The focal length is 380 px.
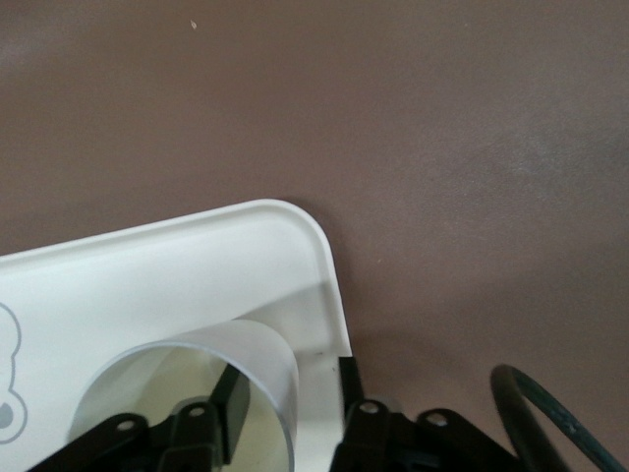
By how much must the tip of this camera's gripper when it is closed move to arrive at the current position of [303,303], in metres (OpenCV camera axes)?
(0.004, -0.026, 0.034)

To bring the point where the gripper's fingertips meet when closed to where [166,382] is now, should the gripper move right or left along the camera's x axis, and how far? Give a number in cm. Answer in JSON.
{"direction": "left", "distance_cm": 6.0}

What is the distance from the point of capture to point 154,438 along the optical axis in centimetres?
11.0

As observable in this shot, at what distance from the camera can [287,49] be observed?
0.202 meters

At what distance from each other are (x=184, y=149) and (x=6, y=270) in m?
0.125

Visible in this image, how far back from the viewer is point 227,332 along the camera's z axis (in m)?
0.153

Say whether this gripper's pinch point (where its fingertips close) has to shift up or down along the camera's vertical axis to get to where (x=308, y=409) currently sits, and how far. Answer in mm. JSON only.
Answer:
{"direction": "down", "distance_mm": 30}

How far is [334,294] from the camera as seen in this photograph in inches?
7.60

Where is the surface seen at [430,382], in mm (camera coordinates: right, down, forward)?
(58, 74, 194)

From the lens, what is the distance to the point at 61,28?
214mm

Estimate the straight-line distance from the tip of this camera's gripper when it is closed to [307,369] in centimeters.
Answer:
3.6

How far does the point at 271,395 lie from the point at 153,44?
196 mm

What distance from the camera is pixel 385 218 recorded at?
0.196 meters

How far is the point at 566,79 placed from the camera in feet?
0.618

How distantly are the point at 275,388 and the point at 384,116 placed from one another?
142 millimetres

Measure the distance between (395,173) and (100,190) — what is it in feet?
0.533

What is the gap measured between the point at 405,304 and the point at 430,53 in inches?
5.11

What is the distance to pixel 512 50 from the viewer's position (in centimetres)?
19.1

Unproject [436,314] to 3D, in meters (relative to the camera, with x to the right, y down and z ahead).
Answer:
(0.061, 0.039, 0.194)

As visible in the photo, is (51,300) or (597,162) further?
(51,300)

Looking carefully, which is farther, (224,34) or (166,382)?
(224,34)

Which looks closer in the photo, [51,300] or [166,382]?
[166,382]

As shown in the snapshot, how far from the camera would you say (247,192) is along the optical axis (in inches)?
8.01

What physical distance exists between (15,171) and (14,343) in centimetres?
9.9

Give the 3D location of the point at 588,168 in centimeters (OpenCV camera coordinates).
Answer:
(13.5, -3.4, 18.7)
